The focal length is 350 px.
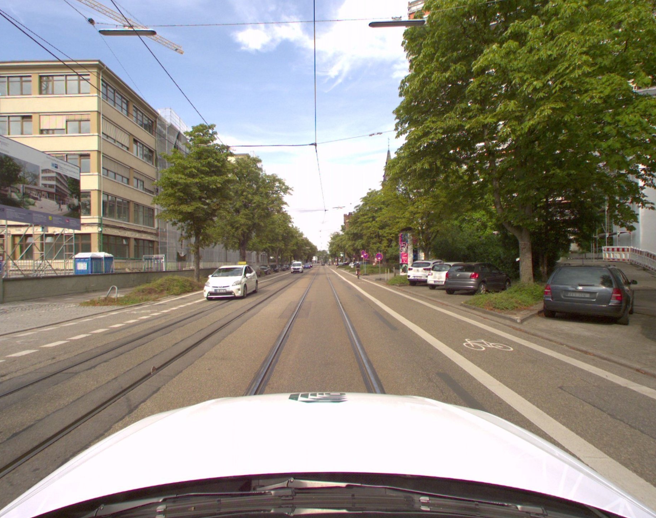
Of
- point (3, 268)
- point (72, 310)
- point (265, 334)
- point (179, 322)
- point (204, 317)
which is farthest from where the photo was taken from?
point (3, 268)

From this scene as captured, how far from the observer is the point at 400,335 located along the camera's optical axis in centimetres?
718

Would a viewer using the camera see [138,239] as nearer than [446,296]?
No

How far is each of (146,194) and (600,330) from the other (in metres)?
45.7

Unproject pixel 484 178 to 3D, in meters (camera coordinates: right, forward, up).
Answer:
(7.22, 16.48, 3.70)

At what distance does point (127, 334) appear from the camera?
739 cm

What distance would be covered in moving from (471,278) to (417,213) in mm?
12920

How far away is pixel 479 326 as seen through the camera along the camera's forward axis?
332 inches

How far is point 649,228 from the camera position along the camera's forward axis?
76.8ft

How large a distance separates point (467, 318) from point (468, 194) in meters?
9.27

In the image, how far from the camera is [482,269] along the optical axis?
15611 millimetres

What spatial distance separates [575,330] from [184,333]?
8.59 metres

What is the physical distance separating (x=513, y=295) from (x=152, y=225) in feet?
145

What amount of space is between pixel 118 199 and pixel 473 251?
36.2 meters

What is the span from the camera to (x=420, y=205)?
25.4m

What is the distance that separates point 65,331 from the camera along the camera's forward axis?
8233mm

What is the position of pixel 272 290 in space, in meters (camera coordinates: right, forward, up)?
(-3.27, 20.04, -1.78)

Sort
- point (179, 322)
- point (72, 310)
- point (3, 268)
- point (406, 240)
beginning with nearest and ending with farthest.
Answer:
point (179, 322), point (72, 310), point (3, 268), point (406, 240)

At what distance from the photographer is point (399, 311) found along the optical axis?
1084 cm

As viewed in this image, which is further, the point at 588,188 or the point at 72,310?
the point at 588,188

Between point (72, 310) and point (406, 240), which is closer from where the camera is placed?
point (72, 310)

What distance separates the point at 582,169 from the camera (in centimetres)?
1506

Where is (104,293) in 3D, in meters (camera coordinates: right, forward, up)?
(-11.86, 17.86, -1.83)
